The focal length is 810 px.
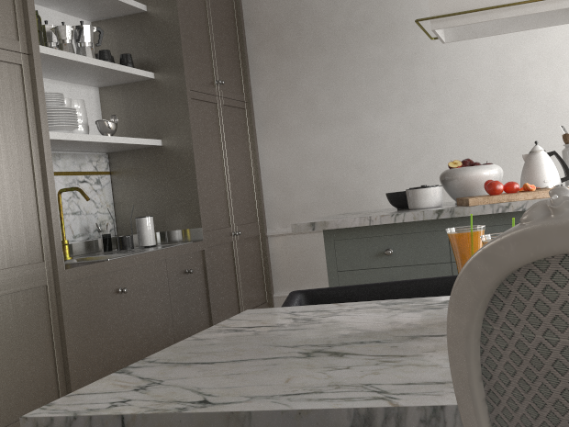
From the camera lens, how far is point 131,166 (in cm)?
457

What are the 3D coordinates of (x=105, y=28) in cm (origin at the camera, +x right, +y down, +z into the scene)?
(-101, -104, 458)

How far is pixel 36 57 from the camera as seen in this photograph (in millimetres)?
3148

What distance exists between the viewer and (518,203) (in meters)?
3.07

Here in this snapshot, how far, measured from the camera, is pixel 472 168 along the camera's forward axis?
3420 millimetres

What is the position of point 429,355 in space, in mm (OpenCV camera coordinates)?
(213, 208, 1190)

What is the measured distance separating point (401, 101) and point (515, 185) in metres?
2.02

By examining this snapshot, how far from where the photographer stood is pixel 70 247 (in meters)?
4.18

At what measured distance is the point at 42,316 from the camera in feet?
10.1

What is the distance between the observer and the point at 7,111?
3.00 metres

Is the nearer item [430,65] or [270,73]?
[430,65]

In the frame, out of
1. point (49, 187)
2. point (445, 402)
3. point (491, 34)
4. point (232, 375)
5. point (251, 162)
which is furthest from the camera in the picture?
point (251, 162)

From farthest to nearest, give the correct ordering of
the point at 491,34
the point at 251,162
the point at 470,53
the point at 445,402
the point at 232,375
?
1. the point at 251,162
2. the point at 470,53
3. the point at 491,34
4. the point at 232,375
5. the point at 445,402

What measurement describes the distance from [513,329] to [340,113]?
477 cm

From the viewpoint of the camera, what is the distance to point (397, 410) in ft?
3.08

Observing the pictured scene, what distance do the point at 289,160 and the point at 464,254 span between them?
157 inches

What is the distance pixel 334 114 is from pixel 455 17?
187cm

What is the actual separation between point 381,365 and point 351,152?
4.15 m

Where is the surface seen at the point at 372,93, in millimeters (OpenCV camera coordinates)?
(561, -769, 5190)

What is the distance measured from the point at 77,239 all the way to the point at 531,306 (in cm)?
391

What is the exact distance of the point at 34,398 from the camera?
298 cm

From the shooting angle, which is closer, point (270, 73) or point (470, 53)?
point (470, 53)

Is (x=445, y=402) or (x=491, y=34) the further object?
(x=491, y=34)
